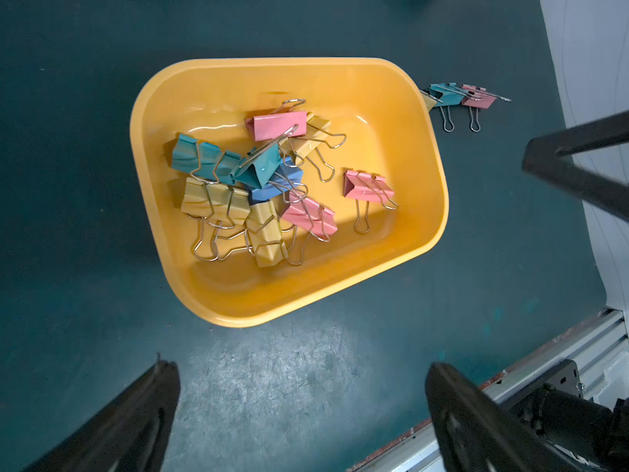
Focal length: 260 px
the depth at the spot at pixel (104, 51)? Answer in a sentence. In camera coordinates, the spot at pixel (104, 51) has a depth of 19 centimeters.
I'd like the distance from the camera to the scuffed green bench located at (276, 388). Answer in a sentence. The photo places the scuffed green bench located at (276, 388) at a depth of 23 centimeters.
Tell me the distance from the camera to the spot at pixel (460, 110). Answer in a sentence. Seen from the camera, the spot at pixel (460, 110) lies at a depth of 36 centimeters.
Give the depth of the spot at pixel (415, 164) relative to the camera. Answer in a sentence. The spot at pixel (415, 164) appears at a camera distance of 26 centimeters.
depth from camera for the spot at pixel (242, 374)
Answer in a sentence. The photo places the spot at pixel (242, 374) at a depth of 22 centimeters.
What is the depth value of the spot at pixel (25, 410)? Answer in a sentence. The z-distance from the camera to the spot at pixel (25, 410) is 16 centimeters.
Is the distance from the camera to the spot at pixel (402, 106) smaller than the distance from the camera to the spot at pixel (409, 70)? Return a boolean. true
